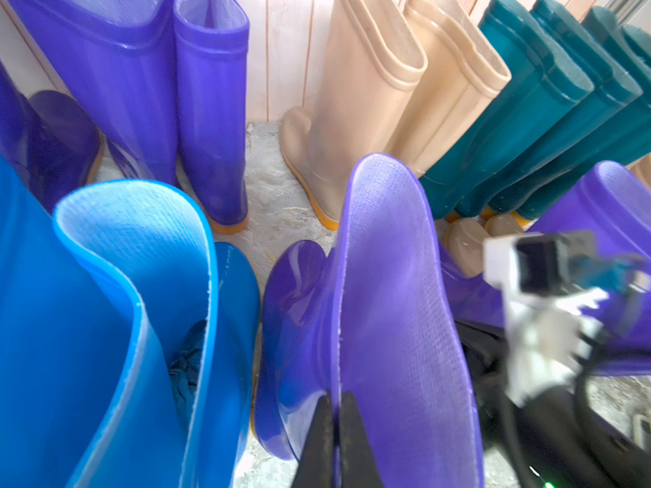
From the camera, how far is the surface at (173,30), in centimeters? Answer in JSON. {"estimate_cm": 20.4}
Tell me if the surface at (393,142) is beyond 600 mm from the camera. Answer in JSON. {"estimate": false}
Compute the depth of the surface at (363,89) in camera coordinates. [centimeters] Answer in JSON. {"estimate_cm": 24.7}
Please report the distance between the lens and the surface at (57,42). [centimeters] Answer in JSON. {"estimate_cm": 19.5}
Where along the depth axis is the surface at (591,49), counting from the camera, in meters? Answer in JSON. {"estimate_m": 0.285}
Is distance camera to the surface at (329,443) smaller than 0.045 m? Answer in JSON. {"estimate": false}
